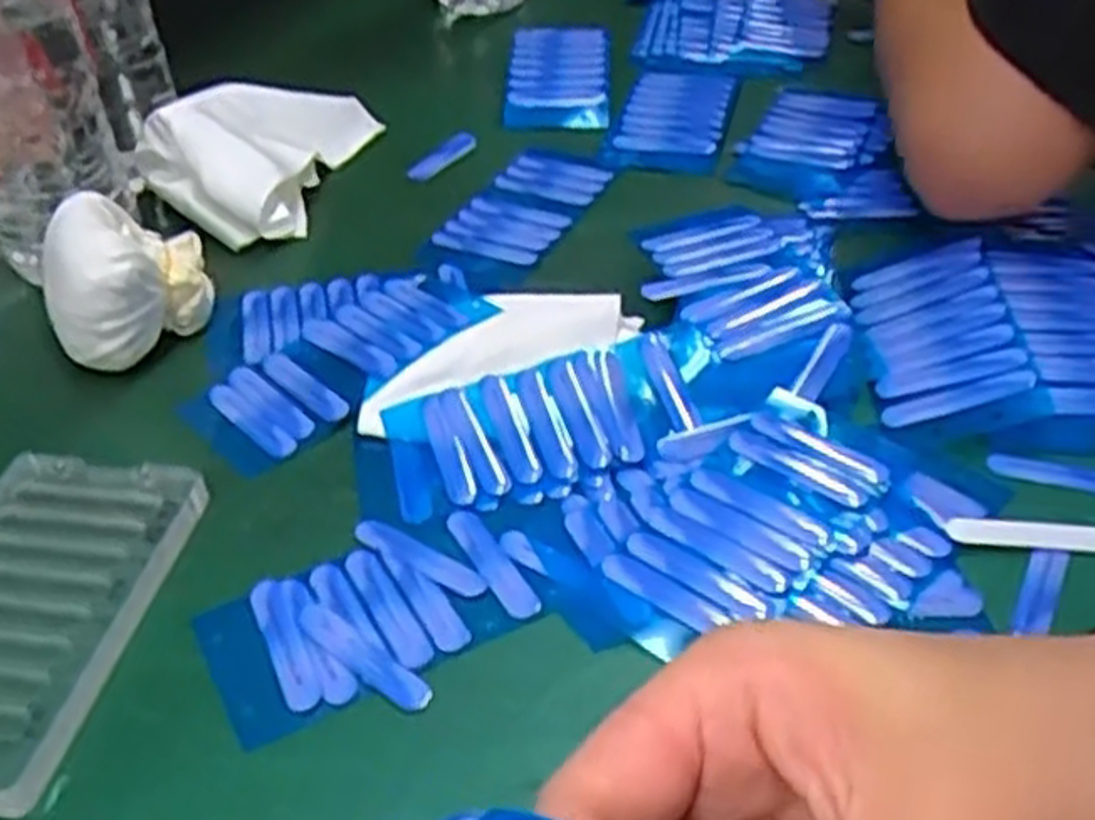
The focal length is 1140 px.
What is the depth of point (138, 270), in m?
0.415
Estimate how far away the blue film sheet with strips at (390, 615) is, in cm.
34.3
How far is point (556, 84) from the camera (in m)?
0.603
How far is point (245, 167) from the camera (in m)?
0.527
